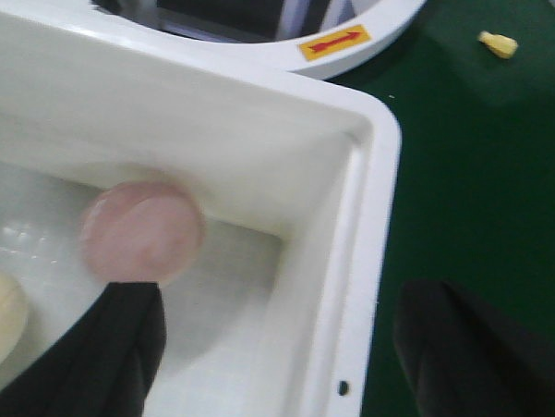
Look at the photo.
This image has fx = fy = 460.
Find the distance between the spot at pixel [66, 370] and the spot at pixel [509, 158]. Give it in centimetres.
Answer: Estimated: 56.3 cm.
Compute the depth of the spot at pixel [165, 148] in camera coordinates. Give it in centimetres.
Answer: It's 33.7 cm away.
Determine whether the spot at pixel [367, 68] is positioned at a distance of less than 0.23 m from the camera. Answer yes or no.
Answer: No
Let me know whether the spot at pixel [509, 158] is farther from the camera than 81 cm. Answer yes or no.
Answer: No
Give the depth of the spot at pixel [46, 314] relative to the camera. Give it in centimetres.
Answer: Roughly 37.1 cm.
